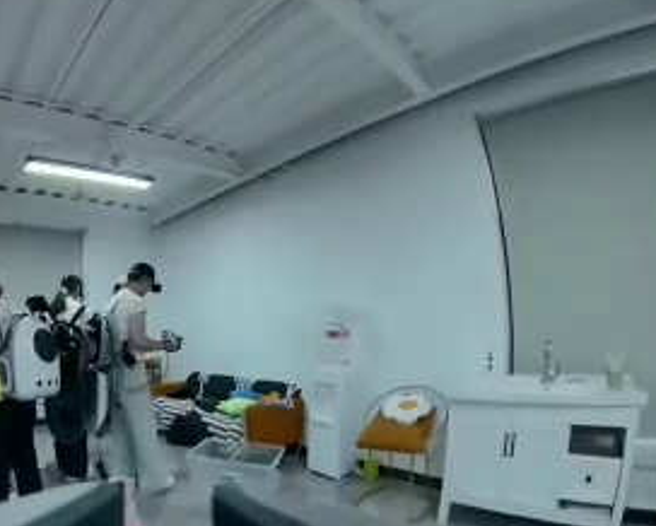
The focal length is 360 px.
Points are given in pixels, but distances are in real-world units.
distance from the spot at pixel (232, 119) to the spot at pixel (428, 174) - 156.8 cm.
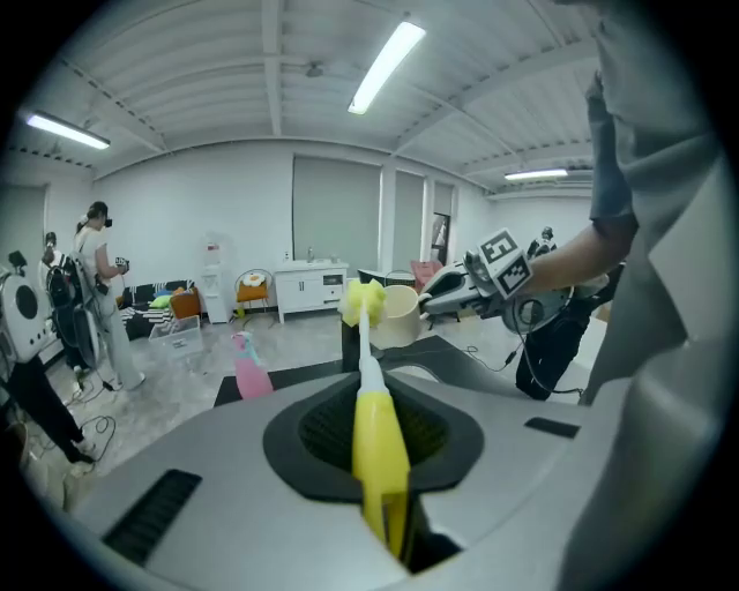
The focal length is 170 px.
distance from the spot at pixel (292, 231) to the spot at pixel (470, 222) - 397.6 cm.
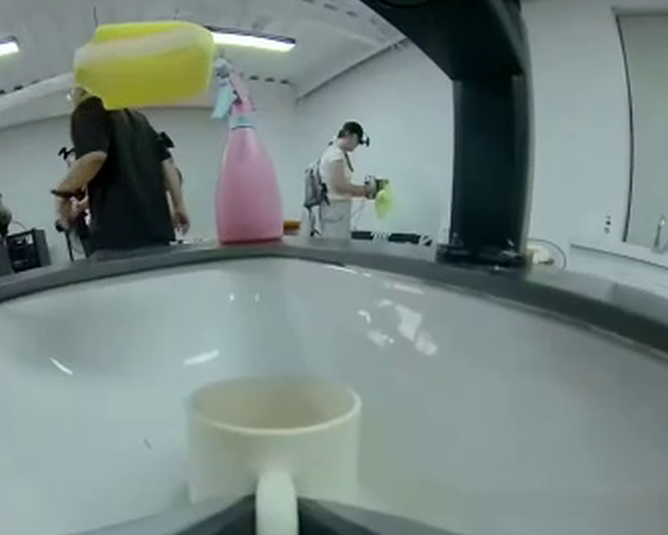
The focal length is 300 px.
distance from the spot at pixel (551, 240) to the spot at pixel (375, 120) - 228.4 cm.
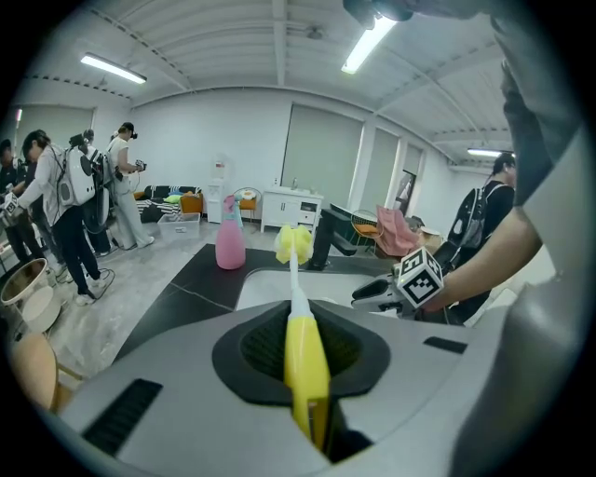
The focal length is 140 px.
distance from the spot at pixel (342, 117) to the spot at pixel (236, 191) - 267.2 cm.
